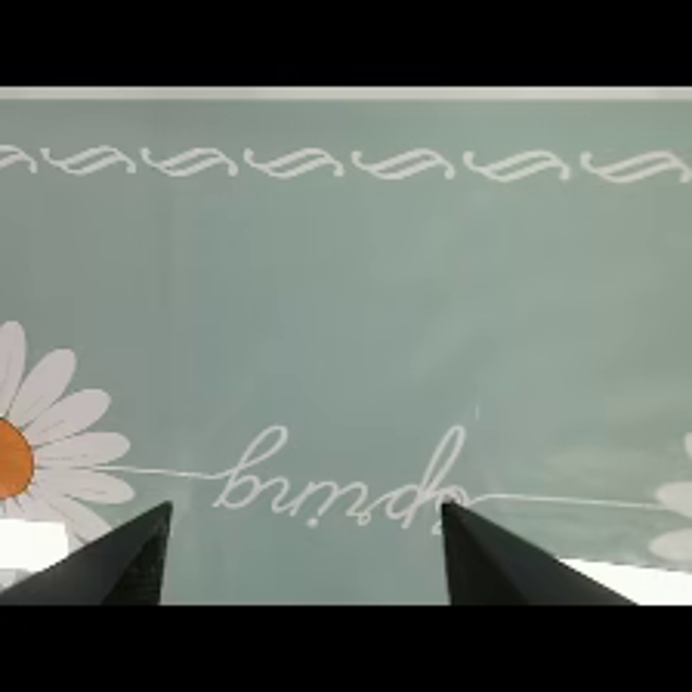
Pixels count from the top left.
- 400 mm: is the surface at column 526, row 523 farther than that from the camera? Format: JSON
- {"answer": false}
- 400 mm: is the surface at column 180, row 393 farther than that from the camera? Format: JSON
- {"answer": false}
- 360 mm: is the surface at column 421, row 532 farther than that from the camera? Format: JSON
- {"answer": false}
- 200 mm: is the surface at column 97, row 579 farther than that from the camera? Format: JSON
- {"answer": false}
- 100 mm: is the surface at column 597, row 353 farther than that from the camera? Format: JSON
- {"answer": true}
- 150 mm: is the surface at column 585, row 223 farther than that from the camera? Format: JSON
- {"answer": true}
